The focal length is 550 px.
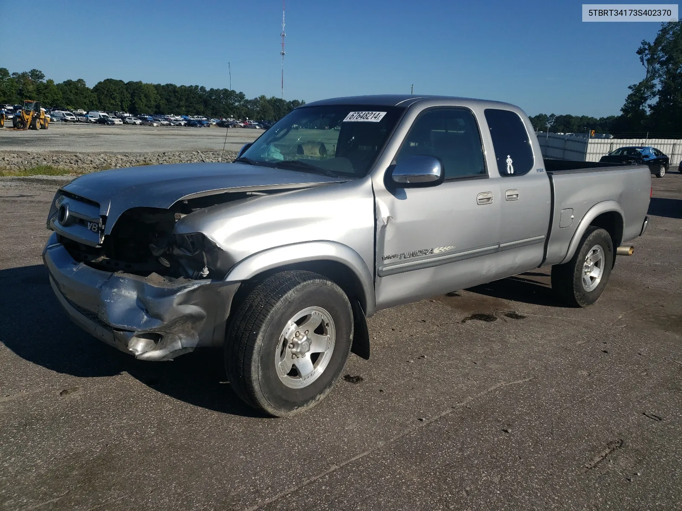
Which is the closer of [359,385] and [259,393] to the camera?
[259,393]

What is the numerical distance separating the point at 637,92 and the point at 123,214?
73.1 m

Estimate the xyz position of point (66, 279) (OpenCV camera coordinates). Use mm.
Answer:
(-1659, 143, 3291)

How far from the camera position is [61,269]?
3371mm

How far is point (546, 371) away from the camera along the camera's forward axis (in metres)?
4.13

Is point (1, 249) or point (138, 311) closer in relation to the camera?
point (138, 311)

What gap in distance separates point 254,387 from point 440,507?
1153mm

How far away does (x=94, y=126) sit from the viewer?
234 ft

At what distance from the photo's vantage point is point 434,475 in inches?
111

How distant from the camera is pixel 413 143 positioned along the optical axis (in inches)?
157

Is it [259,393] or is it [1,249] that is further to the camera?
[1,249]

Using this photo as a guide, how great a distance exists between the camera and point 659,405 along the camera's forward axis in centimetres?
366

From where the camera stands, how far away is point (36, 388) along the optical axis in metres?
3.50

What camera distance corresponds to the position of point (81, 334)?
4.35 meters

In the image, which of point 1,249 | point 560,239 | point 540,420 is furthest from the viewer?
point 1,249

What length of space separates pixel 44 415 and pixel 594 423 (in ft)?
10.9

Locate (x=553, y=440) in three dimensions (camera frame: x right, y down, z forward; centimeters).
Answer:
(124, 108, 318)

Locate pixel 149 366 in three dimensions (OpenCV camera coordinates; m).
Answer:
(-1.37, 0.80, 3.90)

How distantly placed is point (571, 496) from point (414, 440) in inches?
33.1

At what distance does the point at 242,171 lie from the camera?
12.2ft

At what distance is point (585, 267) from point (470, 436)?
10.4 ft

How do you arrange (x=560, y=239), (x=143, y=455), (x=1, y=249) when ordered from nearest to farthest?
(x=143, y=455) < (x=560, y=239) < (x=1, y=249)

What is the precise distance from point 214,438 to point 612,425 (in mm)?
2411
